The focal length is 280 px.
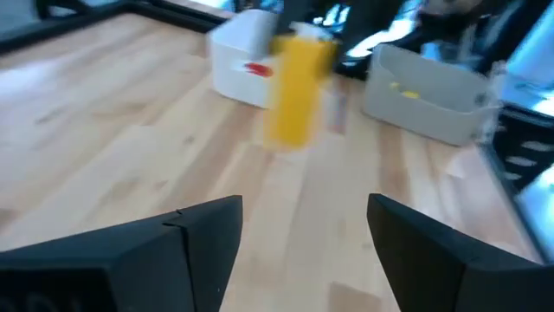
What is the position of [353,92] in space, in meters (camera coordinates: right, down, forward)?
(0.140, -0.126, 0.531)

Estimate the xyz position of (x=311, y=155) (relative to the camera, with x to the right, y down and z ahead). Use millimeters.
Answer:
(41, -4, 371)

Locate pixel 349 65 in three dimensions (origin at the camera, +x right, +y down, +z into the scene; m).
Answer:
(0.142, -0.191, 0.573)

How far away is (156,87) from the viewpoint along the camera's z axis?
0.41 meters

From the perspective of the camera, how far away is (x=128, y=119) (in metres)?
0.35

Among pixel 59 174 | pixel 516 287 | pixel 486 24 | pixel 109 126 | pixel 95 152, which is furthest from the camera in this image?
pixel 486 24

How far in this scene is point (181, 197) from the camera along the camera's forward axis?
0.28 m

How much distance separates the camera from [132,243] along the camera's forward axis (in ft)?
0.17

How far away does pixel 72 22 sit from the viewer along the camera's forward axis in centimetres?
47.9

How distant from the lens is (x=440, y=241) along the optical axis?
0.220 feet

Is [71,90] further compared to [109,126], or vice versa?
[71,90]

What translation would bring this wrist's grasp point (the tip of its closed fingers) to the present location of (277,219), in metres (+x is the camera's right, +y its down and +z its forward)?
(-0.013, 0.043, 0.176)

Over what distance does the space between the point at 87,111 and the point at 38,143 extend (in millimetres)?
69

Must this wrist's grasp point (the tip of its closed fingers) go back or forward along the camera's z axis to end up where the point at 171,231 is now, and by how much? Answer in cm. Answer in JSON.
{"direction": "back", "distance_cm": 4.8}

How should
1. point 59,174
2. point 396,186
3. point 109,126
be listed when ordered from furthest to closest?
point 396,186 → point 109,126 → point 59,174

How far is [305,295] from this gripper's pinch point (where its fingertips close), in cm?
16.0

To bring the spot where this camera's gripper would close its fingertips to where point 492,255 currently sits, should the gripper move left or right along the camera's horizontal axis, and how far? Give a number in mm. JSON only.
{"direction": "right", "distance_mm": 36}

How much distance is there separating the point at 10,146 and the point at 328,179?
13.38 inches

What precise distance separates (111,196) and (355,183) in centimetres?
26.7

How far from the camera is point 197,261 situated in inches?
2.56

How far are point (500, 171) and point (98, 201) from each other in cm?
54.7

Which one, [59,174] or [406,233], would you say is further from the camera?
[59,174]

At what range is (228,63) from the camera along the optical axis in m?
0.39

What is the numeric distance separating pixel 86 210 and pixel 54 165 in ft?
0.23

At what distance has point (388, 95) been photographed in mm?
445

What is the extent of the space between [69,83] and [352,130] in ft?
1.33

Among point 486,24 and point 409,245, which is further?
point 486,24
